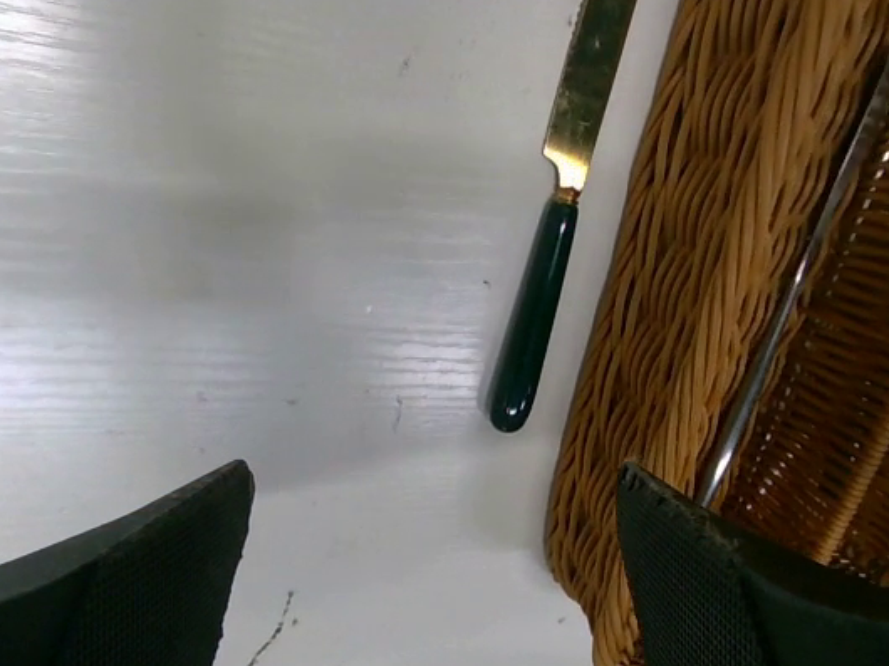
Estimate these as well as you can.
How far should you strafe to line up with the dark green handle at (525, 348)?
29 millimeters to the right.
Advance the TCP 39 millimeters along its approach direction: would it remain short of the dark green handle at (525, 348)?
Yes.
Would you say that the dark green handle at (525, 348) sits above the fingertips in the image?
Yes.
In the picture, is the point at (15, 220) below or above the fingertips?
Above.
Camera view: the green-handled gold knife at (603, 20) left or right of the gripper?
Right.
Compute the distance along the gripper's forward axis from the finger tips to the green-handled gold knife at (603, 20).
121 millimeters.
